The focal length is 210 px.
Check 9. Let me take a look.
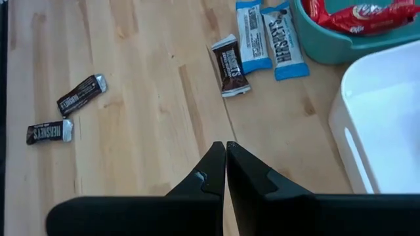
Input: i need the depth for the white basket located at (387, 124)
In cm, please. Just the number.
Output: 19.2
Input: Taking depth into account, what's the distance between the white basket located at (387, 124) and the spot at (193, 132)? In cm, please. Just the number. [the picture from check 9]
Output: 18.9
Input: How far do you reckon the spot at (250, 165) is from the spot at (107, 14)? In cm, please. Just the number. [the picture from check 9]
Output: 36.1
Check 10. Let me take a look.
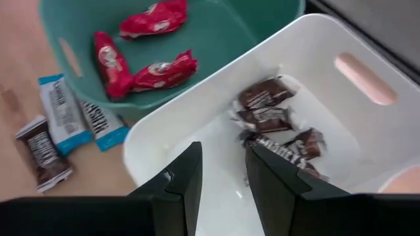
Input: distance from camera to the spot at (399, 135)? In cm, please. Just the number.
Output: 16.6
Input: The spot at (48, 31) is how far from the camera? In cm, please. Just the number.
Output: 16.4
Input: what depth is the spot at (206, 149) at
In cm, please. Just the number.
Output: 21.2
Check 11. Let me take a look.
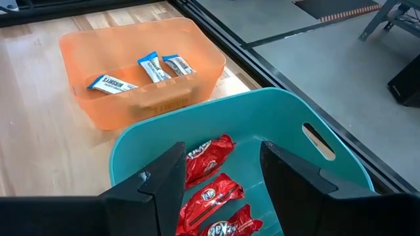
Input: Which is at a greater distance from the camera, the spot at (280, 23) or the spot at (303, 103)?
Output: spot at (280, 23)
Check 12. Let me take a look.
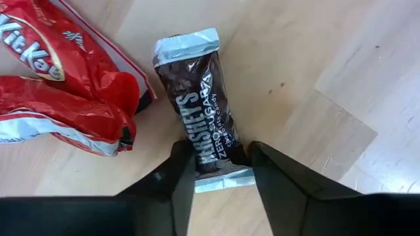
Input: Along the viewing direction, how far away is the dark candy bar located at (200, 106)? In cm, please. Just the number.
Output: 8.6
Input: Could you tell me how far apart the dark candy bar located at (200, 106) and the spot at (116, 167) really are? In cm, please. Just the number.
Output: 5.9
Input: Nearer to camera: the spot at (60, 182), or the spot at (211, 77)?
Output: spot at (211, 77)
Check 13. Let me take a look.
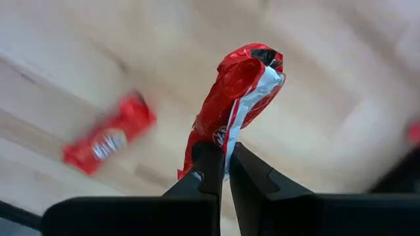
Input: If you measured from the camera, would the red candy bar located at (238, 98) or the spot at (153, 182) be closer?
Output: red candy bar located at (238, 98)
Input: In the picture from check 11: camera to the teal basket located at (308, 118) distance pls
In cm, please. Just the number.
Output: 23.4
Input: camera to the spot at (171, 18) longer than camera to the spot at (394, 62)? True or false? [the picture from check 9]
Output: True.
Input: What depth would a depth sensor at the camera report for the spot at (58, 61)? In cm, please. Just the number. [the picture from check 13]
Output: 16.6
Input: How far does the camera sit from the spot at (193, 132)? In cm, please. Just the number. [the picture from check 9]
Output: 25.2
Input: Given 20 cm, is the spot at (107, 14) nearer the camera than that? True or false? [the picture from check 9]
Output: False.
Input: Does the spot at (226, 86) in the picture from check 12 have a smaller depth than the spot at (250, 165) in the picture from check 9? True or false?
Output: False.
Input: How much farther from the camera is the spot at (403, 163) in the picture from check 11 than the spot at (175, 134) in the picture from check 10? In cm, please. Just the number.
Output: 120.4
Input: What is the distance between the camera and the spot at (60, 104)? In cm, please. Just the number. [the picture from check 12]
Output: 8.0
